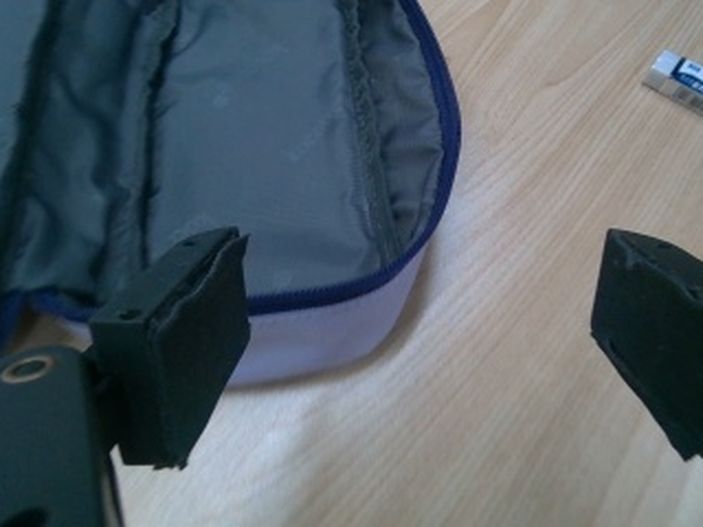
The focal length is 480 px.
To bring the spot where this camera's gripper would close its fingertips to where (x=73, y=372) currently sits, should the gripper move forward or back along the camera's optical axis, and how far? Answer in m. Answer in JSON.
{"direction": "back", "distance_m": 0.040}

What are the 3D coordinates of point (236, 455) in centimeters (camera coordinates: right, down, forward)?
(-3.8, 6.4, 16.1)

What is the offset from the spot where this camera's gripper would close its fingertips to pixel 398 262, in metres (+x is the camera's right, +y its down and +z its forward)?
(-0.005, -0.002, 0.032)

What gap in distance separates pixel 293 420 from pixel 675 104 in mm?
233

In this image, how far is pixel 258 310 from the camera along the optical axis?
14.0 centimetres

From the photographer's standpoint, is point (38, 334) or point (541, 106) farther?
point (541, 106)

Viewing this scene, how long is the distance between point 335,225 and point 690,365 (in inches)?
4.94

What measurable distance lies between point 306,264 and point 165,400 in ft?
0.324

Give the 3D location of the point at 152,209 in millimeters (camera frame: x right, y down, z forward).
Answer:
(-78, -21, 195)

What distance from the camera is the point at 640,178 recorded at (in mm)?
205

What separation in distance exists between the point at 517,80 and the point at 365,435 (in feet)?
0.601

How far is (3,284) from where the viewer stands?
15.7cm

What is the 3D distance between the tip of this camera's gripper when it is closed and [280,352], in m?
0.061

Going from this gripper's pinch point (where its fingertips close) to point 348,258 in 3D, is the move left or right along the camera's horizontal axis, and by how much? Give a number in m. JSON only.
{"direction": "left", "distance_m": 0.020}

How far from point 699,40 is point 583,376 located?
20.8 centimetres

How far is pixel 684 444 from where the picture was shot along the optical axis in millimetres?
75

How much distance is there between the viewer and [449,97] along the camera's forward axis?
17.8cm

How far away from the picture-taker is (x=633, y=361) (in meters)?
0.088

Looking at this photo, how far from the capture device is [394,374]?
17.1 centimetres

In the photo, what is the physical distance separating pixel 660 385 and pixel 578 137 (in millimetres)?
166

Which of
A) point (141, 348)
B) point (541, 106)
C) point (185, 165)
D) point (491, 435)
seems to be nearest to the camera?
point (141, 348)

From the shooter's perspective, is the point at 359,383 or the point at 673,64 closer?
the point at 359,383

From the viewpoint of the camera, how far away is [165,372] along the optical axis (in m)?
0.075

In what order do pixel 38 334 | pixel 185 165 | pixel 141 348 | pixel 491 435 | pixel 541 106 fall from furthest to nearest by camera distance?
pixel 541 106
pixel 185 165
pixel 38 334
pixel 491 435
pixel 141 348

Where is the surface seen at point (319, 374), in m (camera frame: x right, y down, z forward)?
(-0.011, 0.039, 0.171)

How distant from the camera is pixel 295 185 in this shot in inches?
7.53

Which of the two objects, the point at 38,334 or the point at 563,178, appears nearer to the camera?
the point at 38,334
